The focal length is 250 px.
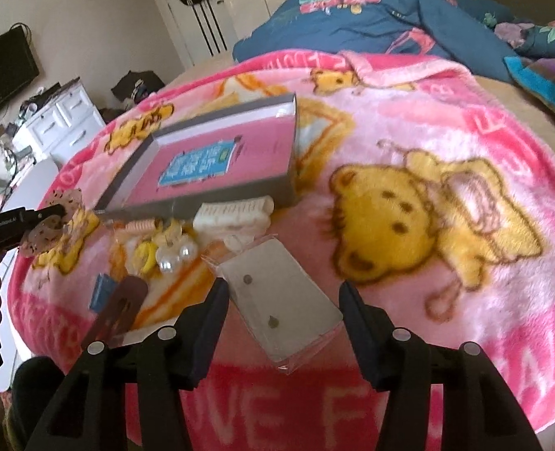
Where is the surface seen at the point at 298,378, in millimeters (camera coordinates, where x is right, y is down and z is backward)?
(14, 102, -147)

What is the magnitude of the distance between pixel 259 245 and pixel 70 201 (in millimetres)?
255

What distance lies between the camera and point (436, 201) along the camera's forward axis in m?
0.20

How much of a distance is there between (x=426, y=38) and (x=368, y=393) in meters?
0.71

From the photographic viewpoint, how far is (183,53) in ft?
8.82

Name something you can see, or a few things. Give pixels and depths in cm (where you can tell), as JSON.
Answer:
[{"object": "clear flat earring card", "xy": [282, 306]}, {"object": "yellow ring clip", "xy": [147, 258]}, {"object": "coiled peach hair tie", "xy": [142, 225]}, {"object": "brown snap clip", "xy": [117, 310], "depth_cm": 20.1}, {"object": "wall", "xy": [59, 27]}]

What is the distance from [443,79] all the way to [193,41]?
133.70 inches

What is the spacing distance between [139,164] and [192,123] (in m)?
0.13

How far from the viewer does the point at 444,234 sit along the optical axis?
0.578 ft

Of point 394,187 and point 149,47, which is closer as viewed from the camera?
point 394,187

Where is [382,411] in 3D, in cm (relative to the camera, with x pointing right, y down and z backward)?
(6.6, 12.0, -11.9)

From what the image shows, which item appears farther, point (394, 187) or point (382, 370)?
point (394, 187)

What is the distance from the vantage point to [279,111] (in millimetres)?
401

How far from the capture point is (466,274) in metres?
0.15

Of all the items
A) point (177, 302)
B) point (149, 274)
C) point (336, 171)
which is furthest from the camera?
point (336, 171)

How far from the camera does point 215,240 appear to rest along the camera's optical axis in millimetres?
253

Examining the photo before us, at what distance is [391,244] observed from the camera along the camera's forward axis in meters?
0.19

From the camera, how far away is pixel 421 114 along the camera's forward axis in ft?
0.97
